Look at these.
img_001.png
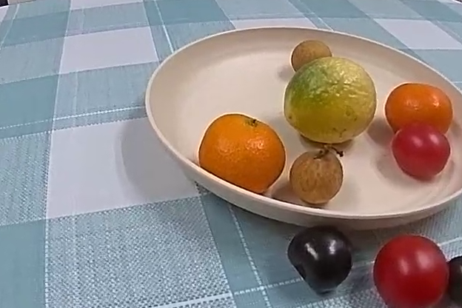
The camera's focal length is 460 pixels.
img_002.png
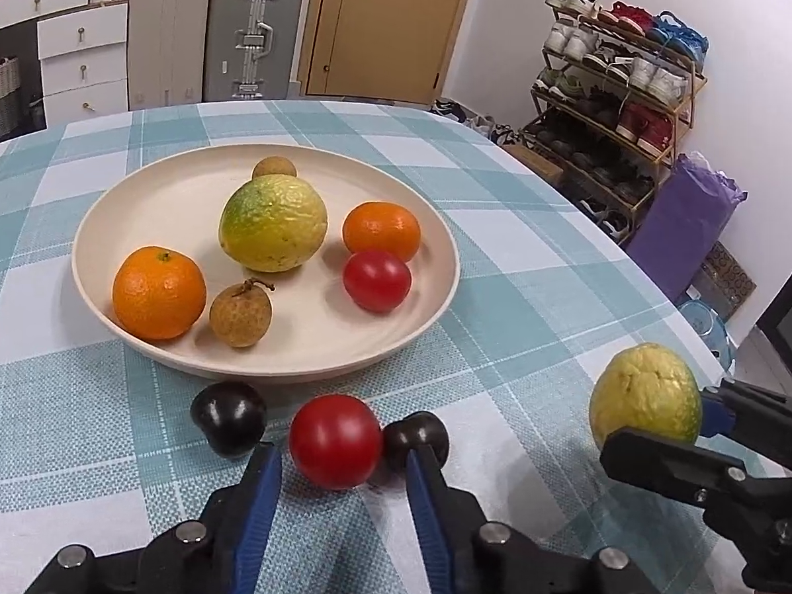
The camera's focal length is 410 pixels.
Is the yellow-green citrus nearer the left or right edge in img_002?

left

